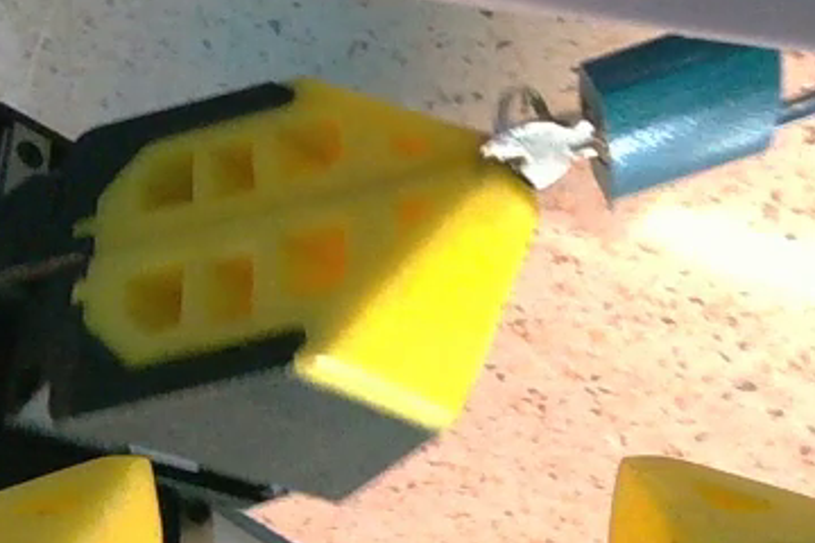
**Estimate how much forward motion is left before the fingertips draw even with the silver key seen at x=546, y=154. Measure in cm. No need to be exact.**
4

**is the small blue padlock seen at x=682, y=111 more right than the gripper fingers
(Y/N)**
Y.

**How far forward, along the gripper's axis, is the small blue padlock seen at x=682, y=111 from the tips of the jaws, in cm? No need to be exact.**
4

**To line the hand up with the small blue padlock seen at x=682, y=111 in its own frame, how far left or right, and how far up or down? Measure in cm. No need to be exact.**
4 to the right and 3 up

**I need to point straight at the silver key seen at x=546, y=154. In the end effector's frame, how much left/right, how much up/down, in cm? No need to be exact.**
2 to the right and 2 up

